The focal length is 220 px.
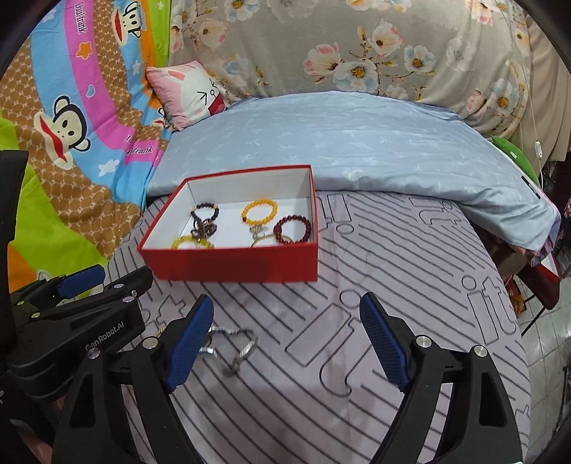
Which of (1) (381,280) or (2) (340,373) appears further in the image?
(1) (381,280)

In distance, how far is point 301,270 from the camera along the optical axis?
0.24m

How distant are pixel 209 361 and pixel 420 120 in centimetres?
99.5

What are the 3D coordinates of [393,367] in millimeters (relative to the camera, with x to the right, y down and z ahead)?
(41, 49, 68)

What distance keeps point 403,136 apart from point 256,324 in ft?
2.03

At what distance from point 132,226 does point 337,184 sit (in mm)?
437

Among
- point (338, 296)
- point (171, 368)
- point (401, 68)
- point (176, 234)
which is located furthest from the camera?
point (401, 68)

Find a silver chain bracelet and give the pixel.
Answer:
(237,344)

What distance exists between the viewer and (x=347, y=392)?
0.17 m

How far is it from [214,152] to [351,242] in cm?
40.7

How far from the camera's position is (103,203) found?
36.7cm

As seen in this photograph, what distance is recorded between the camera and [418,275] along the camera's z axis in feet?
0.81

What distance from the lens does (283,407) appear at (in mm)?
162

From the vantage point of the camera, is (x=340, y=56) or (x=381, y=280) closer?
(x=381, y=280)

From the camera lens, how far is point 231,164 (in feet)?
1.45

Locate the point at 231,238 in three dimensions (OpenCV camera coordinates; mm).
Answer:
(-83, -2, 329)

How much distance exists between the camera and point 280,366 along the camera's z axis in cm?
19.3

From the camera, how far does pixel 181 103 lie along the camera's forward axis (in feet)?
2.35
